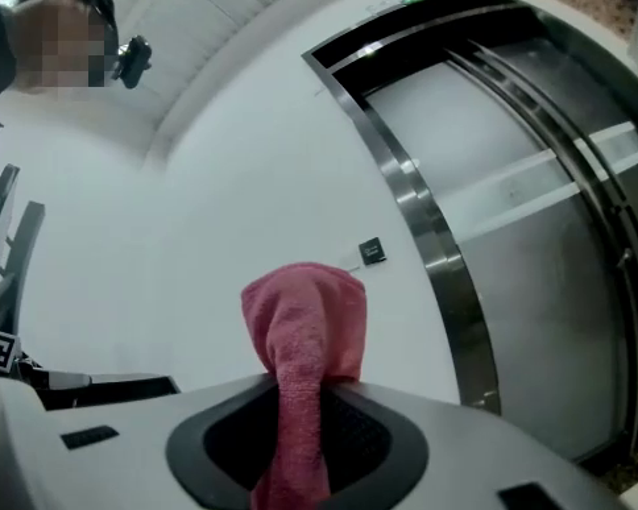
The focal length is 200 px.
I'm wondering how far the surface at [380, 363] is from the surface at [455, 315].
Close to 11.4 in.
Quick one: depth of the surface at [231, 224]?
Somewhere near 45.0 in.
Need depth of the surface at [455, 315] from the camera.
I'd say 21.4 in.
